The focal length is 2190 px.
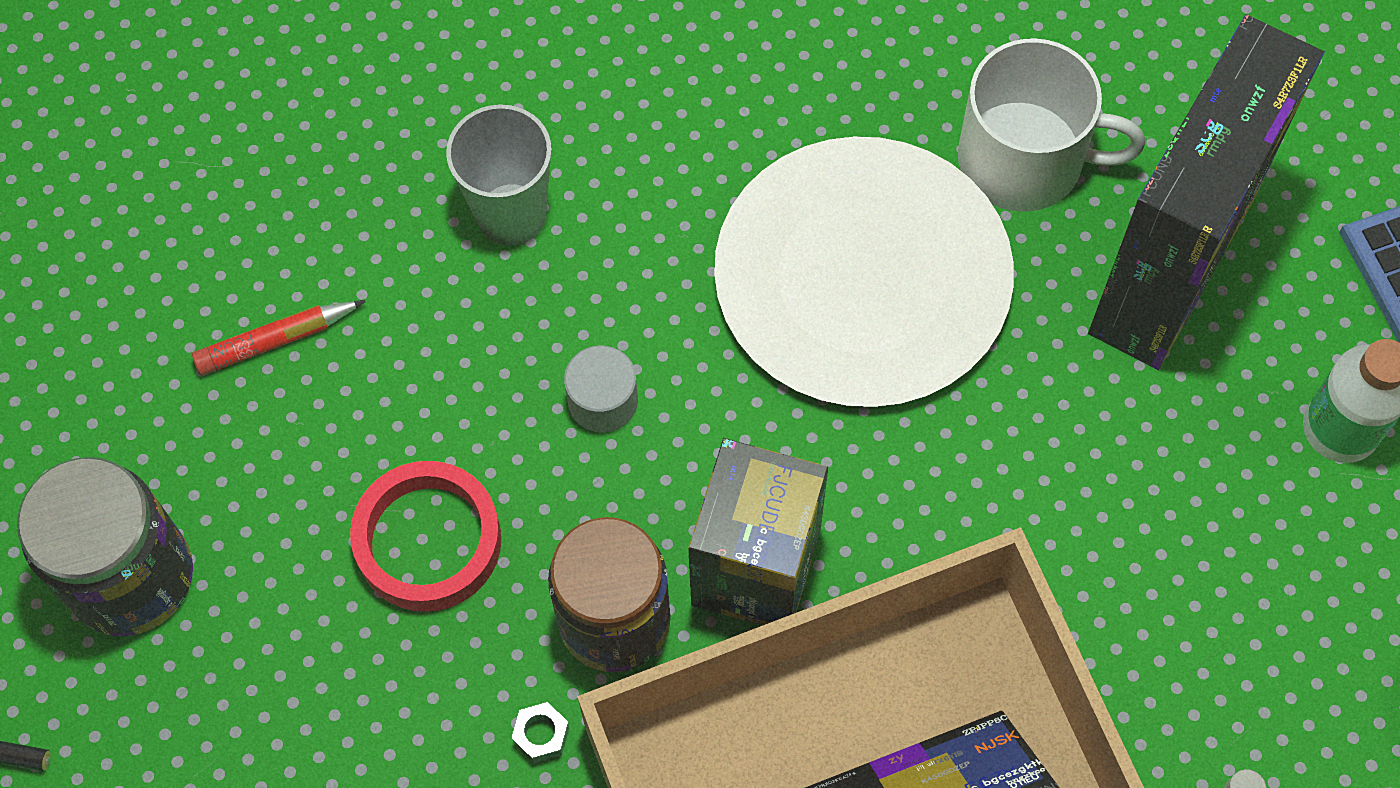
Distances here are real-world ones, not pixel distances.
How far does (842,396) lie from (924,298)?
99 mm

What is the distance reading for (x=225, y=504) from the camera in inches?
58.26

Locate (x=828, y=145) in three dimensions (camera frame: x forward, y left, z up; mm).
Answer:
(1561, -92, 177)

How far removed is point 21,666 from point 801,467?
20.97 inches

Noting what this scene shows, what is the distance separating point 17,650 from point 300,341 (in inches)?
11.04

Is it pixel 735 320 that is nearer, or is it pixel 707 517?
pixel 707 517

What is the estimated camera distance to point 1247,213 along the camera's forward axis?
5.101 feet

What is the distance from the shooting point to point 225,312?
1.53 metres

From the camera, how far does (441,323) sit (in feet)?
5.02

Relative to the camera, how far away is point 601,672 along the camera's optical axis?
56.39 inches

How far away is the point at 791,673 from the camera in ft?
4.68

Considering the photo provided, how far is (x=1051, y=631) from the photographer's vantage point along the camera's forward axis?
4.507ft

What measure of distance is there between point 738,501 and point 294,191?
0.44 metres

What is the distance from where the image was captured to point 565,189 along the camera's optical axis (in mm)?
1569

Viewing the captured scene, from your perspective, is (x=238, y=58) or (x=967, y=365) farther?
(x=238, y=58)

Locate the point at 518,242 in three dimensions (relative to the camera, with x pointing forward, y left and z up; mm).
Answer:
(1549, 129, 107)

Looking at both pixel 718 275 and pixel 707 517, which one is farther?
pixel 718 275
